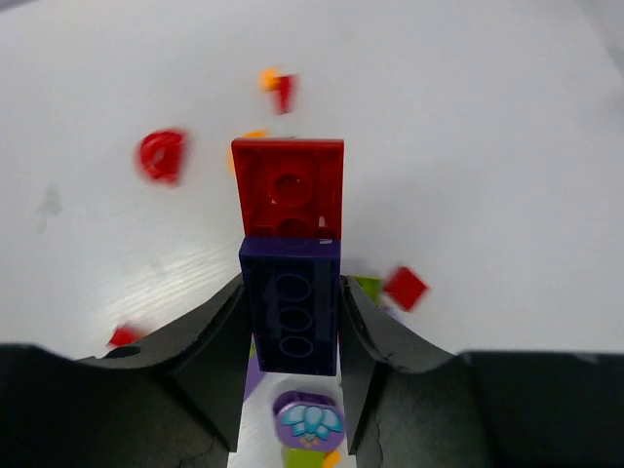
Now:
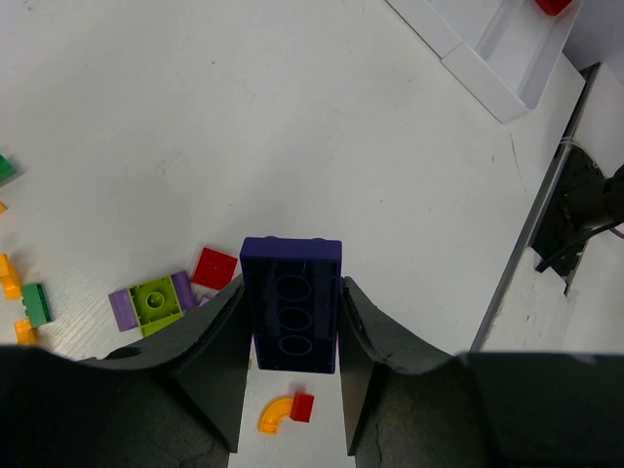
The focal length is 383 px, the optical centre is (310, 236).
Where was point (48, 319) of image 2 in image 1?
hidden
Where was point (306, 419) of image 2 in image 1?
hidden
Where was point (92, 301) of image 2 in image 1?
hidden
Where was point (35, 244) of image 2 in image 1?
hidden
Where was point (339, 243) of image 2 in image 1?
moved
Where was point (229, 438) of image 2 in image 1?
on the gripper
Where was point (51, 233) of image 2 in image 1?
hidden
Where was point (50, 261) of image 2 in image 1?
hidden
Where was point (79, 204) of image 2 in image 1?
hidden
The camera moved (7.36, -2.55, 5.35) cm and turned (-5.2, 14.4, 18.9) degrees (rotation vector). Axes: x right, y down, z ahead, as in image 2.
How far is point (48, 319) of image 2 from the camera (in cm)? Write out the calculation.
Same point in image 1: hidden, so can't triangulate
Depth by eye ≈ 28.2 cm
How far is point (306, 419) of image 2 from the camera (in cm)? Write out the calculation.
Same point in image 1: hidden, so can't triangulate
Depth by eye ≈ 34.0 cm
